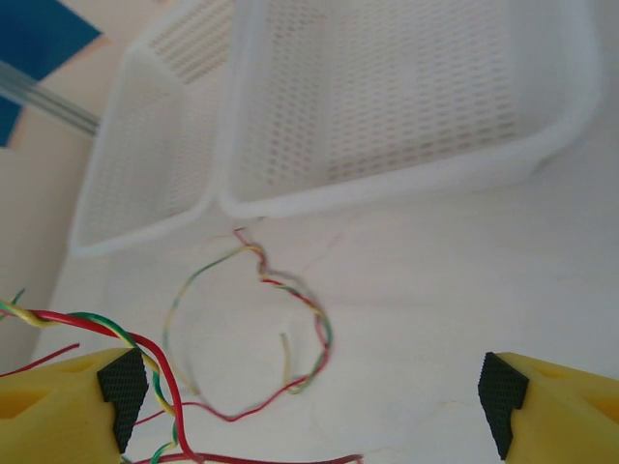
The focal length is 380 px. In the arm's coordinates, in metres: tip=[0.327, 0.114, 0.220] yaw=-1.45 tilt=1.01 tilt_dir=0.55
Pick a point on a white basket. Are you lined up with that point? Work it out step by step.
White basket: pixel (364, 101)
Going straight down, the gripper lands at: (484, 388)
Gap right in the picture ≈ -0.069 m
Gap up in the picture ≈ 0.274 m
Picture right, in the arm's axes = (cos(yaw), sin(yaw)) = (cos(-1.45), sin(-1.45)) = (0.121, -0.993)
Picture up, in the arm's axes = (-sin(yaw), cos(yaw)) = (0.993, 0.121)
Move = gap right * picture right + gap up * picture up = -0.069 * (0.121, -0.993) + 0.274 * (0.993, 0.121) = (0.264, 0.102) m
Target = tip + move = (0.327, 0.114) + (0.264, 0.102) = (0.591, 0.216) m
Distance to move = sqrt(0.264^2 + 0.102^2) = 0.283 m
Lined up (within 0.02 m)? 0.283 >= 0.02, so no
